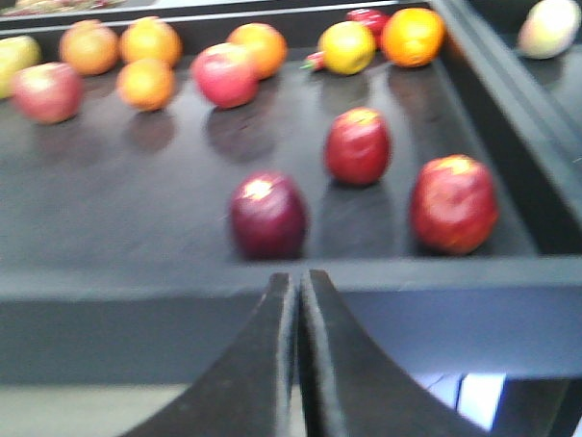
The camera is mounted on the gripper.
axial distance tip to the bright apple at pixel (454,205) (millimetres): 261
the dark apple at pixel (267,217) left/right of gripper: left
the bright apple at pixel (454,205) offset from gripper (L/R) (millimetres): right: 138
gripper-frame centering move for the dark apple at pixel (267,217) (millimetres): left: 19; down: 103
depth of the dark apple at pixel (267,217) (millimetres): 406
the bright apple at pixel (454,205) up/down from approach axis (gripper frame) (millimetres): down: 90
